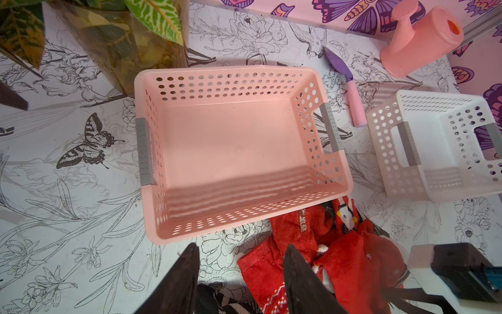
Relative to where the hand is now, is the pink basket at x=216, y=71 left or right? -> Left, judging by the image.
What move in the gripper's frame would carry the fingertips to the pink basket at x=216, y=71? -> Shift 3.8 cm left, 7.2 cm up and 22.7 cm forward.
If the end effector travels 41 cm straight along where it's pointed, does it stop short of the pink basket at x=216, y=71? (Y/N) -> N.
